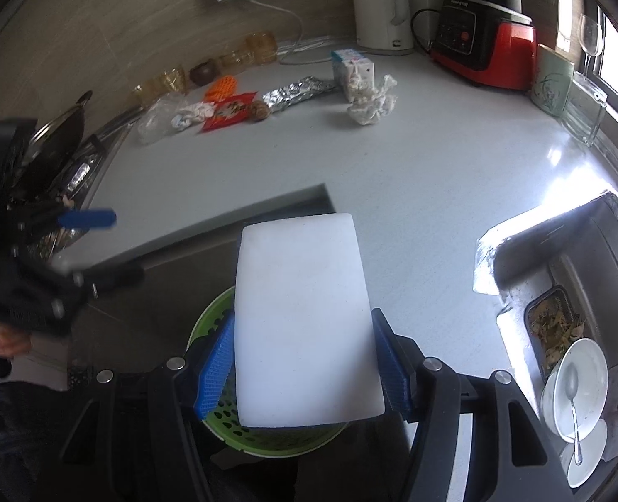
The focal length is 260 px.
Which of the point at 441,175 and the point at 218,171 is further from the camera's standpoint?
the point at 218,171

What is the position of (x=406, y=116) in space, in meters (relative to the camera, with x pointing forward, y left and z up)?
(0.296, -0.133, 0.183)

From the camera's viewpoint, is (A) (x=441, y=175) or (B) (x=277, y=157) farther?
(B) (x=277, y=157)

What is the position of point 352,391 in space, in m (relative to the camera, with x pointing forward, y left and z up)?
(0.091, -0.018, -0.057)

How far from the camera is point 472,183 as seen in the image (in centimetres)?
21.9

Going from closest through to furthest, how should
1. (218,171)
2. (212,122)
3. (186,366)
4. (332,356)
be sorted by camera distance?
(186,366) < (332,356) < (218,171) < (212,122)

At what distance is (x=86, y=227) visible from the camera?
165 millimetres

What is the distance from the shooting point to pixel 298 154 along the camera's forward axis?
0.28 meters

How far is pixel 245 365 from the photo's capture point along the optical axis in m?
0.10

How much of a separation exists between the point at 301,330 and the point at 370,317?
30 mm

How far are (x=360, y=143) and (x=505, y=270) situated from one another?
8.12 inches

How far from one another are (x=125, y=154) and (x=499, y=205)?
654 mm

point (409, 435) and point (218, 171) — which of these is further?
point (218, 171)

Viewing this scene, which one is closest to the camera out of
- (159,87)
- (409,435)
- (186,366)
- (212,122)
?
(186,366)

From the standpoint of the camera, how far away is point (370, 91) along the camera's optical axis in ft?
0.83

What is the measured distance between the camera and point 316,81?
373 mm

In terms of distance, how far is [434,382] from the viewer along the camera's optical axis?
0.06 m

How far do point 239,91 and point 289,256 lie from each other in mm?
484

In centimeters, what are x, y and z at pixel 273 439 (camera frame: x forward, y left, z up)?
(29.9, 5.0, -27.9)

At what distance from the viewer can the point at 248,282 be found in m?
0.12

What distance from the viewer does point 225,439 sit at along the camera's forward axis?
0.26 meters

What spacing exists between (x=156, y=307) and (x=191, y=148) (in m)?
0.28

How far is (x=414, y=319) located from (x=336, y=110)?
0.973ft
